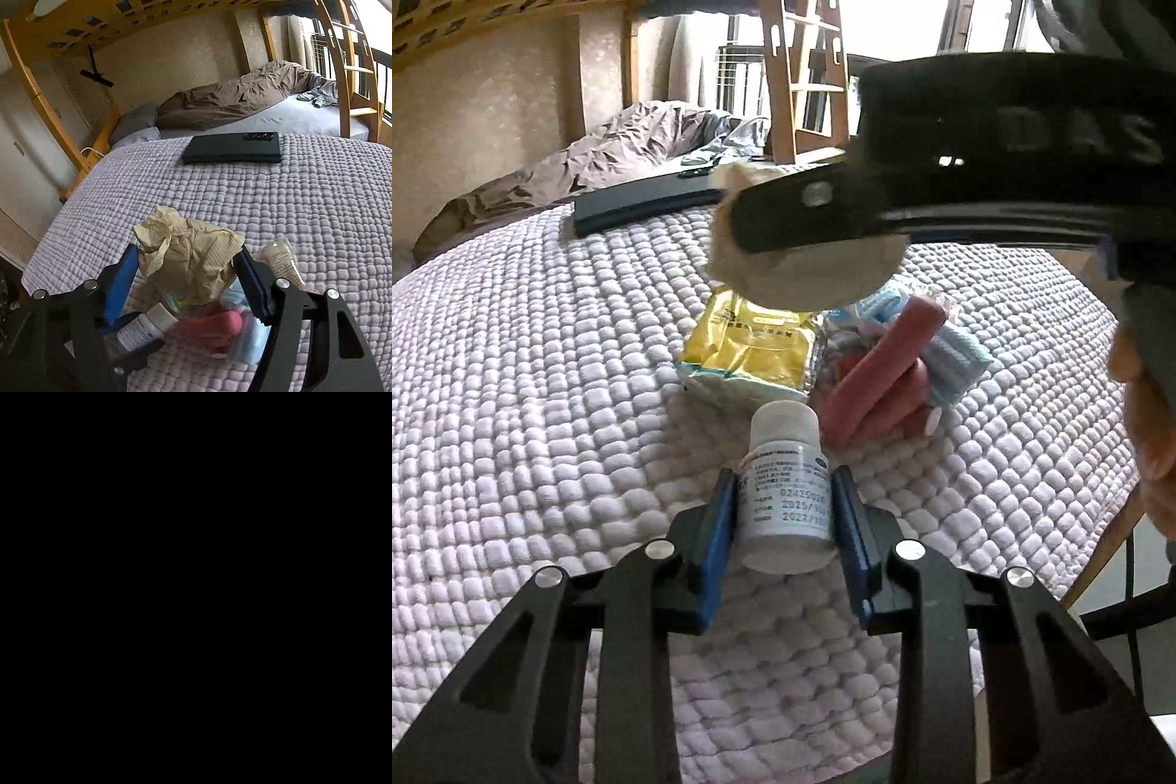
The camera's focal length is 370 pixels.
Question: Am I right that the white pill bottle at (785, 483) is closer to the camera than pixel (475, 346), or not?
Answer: Yes.

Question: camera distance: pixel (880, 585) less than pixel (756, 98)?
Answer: Yes.

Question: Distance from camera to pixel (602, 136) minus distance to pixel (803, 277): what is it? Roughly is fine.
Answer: 50in.

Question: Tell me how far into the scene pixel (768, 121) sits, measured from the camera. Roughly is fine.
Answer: 51in.

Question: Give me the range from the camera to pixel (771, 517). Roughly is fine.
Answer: 3in.

